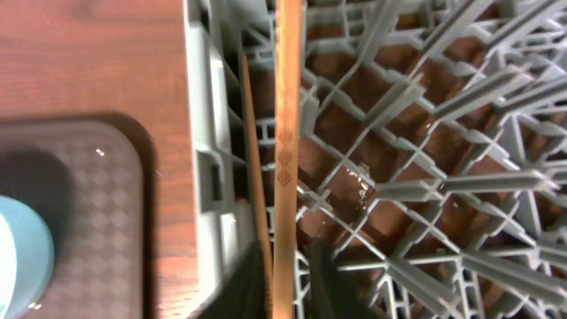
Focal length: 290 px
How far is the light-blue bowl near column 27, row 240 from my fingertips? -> ~212 mm
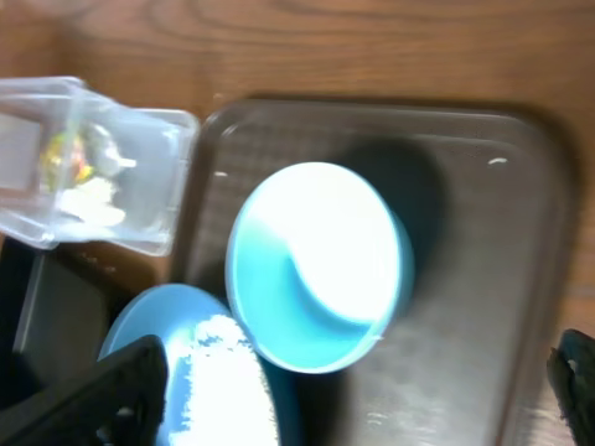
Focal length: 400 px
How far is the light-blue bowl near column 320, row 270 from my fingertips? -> ~188 mm
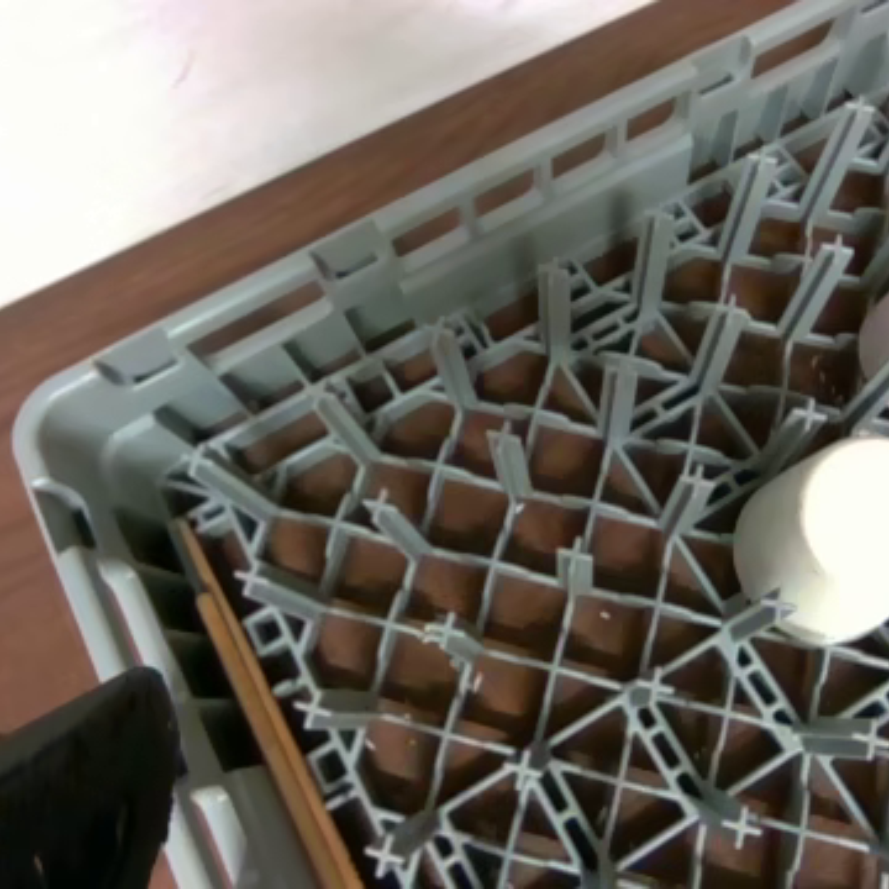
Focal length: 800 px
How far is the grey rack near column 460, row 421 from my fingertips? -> ~306 mm
